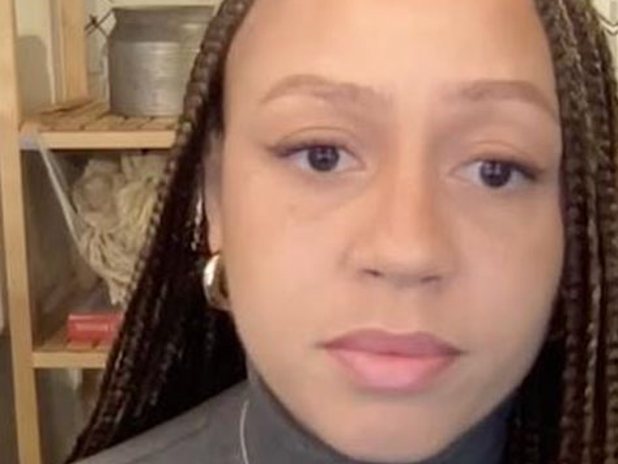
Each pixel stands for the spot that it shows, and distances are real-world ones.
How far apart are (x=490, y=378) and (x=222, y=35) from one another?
252mm

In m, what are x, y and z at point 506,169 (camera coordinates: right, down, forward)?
(0.10, -0.03, 0.82)

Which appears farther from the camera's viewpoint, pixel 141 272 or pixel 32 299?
pixel 32 299

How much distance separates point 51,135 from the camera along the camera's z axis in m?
1.99

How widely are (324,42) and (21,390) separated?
1.35 meters

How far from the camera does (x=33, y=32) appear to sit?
228 cm

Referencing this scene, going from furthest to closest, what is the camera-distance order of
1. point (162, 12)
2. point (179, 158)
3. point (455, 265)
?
point (162, 12)
point (179, 158)
point (455, 265)

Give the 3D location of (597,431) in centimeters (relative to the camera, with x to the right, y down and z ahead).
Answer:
(16, 11, 87)

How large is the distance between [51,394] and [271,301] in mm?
1630

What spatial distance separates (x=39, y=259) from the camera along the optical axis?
2.20 meters

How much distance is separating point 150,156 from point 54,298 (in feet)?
0.98

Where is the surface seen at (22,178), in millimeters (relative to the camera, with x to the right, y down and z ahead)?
(-367, -69, 2047)

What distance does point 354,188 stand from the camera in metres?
0.80

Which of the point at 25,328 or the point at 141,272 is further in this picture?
the point at 25,328

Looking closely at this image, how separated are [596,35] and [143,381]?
356 mm

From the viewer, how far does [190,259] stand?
983 mm

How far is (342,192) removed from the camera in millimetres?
804

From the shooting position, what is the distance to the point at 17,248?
204cm

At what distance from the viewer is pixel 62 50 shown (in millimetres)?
2298

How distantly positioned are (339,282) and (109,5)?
1579 millimetres

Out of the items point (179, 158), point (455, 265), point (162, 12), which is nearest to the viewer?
point (455, 265)

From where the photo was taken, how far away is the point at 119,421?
0.98 m

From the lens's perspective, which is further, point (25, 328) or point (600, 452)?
point (25, 328)
